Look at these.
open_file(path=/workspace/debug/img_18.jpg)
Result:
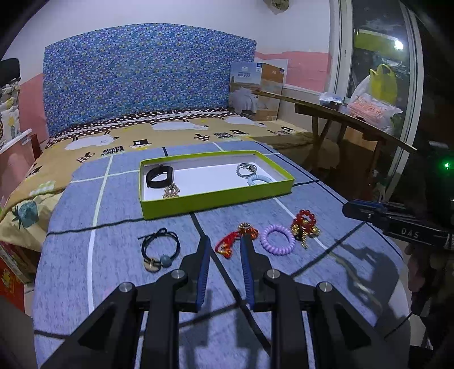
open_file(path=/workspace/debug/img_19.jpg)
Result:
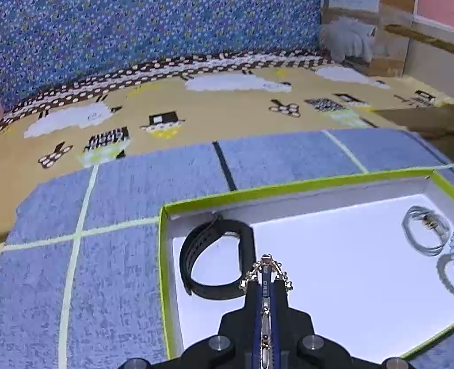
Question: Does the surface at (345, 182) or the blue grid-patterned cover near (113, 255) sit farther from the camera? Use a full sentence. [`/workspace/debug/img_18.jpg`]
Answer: For the surface at (345, 182) versus the blue grid-patterned cover near (113, 255), the deeper object is the surface at (345, 182).

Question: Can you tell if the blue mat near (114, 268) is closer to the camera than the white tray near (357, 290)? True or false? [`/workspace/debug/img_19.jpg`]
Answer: false

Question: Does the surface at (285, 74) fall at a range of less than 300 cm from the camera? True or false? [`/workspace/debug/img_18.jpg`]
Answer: true

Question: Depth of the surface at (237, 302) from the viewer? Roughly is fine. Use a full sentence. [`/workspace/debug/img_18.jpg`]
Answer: The estimated depth of the surface at (237, 302) from the camera is 15 cm.

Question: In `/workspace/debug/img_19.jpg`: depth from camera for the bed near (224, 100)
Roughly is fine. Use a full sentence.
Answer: The z-distance from the camera to the bed near (224, 100) is 72 cm.

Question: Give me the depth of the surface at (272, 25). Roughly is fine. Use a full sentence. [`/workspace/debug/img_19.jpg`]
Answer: Along the camera's viewing axis, the surface at (272, 25) is 122 cm out.

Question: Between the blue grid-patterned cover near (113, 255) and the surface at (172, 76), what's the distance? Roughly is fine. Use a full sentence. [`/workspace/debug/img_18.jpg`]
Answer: The straight-line distance between the blue grid-patterned cover near (113, 255) and the surface at (172, 76) is 147 cm.

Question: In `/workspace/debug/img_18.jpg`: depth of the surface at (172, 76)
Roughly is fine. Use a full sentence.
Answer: Looking through the camera, the surface at (172, 76) is about 115 cm away.

